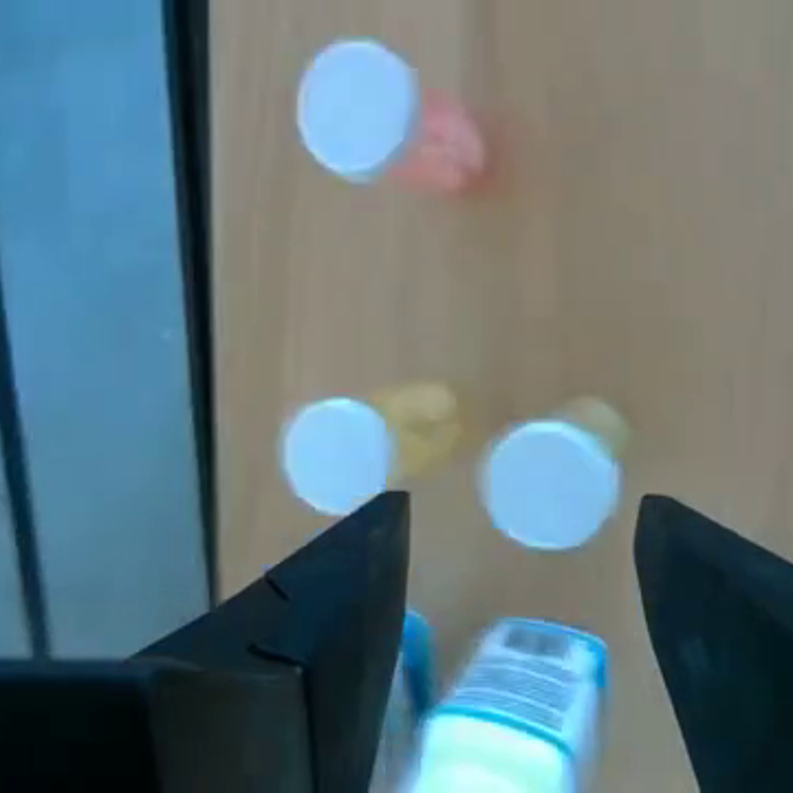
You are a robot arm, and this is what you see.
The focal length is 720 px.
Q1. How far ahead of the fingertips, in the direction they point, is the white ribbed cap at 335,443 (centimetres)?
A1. approximately 6.0 centimetres

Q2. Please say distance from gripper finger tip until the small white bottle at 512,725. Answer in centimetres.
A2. approximately 7.0 centimetres

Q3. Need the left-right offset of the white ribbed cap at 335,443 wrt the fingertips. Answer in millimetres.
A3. left: 40 millimetres

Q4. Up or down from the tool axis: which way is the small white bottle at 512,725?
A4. down

